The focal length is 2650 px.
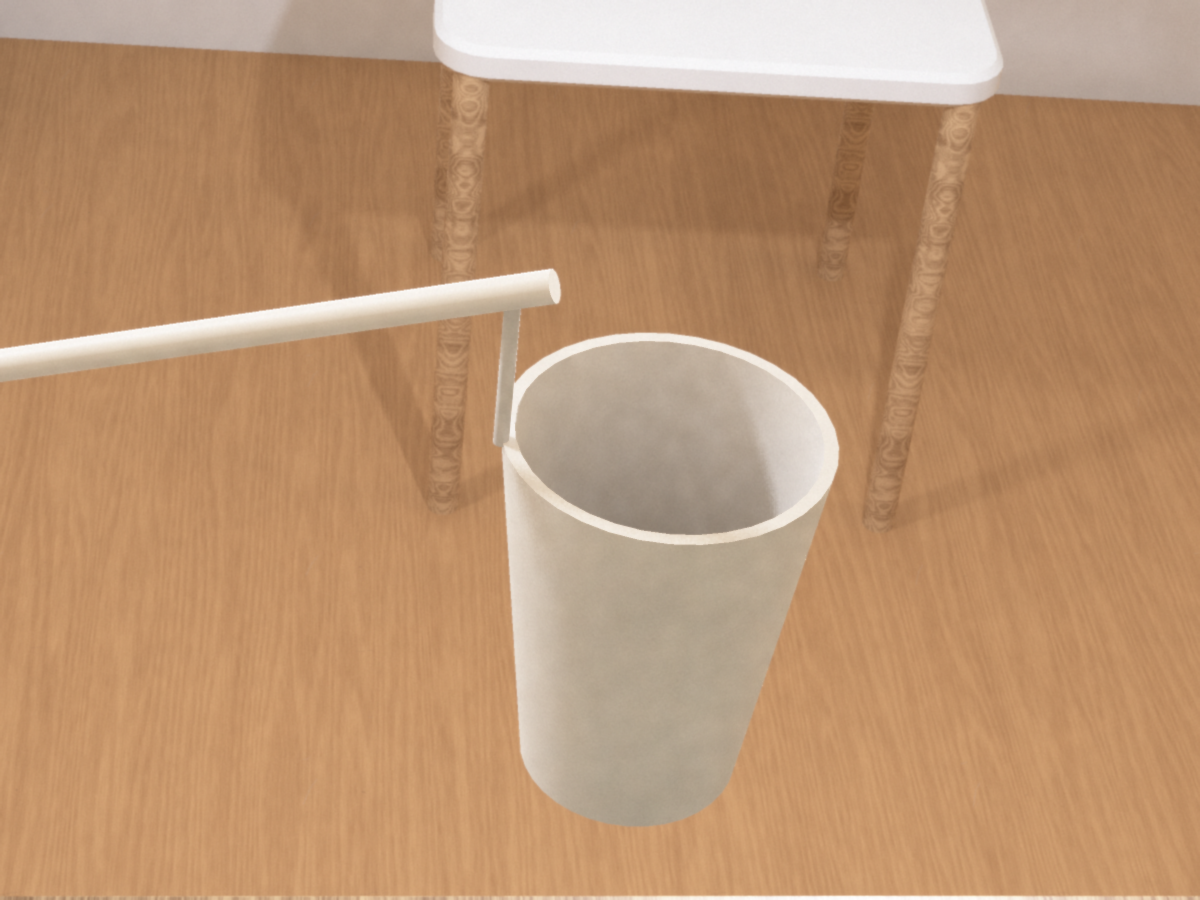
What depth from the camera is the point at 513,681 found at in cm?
211.9

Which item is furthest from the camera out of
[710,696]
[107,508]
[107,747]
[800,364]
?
[800,364]

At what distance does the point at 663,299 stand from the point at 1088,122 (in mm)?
614

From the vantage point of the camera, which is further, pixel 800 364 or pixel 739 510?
pixel 800 364

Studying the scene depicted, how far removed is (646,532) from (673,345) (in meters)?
0.065

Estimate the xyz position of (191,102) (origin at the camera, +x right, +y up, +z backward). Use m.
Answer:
(-0.424, 0.361, -2.754)

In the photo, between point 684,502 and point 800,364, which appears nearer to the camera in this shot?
point 684,502

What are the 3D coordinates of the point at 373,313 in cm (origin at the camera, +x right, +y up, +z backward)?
(-4.5, 2.7, -53.0)

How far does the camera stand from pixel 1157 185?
2.796 meters

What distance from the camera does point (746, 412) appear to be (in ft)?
1.909

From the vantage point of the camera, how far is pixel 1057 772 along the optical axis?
2.094 metres

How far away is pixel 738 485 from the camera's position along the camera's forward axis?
0.591 metres

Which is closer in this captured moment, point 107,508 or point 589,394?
point 589,394

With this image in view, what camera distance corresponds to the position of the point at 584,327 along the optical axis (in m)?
2.505

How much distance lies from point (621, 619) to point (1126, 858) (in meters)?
1.561

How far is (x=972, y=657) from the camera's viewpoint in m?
2.191

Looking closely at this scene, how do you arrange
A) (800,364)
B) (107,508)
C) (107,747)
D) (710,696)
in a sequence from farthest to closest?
(800,364)
(107,508)
(107,747)
(710,696)

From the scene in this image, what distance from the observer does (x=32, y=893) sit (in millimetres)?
1903

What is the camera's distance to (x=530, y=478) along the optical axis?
538 mm

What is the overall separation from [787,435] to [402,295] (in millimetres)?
96

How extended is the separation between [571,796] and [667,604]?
71mm

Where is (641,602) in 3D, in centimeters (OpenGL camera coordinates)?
(0.8, -3.1, -53.9)

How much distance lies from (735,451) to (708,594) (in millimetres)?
58
